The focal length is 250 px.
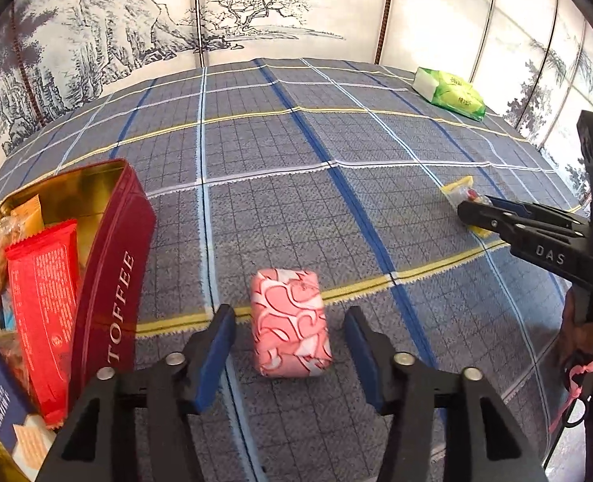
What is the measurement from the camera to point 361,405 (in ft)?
0.331

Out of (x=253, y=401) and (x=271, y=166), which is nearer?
(x=253, y=401)

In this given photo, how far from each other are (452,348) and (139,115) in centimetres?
41.8

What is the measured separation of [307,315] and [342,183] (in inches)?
4.74

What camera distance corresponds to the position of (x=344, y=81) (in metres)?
0.356

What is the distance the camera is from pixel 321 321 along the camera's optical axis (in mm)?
103

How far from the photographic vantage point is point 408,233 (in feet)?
0.548

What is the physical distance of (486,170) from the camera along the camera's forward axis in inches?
9.52

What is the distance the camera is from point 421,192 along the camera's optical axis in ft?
0.642

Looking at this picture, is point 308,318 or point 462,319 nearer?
point 308,318

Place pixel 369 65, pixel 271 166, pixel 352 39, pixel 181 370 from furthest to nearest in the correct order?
pixel 352 39 > pixel 369 65 > pixel 271 166 > pixel 181 370

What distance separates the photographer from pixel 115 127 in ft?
0.807

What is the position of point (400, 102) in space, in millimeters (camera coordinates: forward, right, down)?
(324, 165, -219)

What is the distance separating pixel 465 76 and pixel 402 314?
3.468 feet

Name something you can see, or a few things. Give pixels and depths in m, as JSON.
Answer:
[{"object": "grey checked tablecloth", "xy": [292, 155], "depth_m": 0.208}]

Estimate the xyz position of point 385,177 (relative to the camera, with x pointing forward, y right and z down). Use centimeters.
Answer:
(20.2, 7.7, -5.6)

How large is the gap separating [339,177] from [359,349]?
0.141m

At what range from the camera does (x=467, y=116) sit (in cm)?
35.1
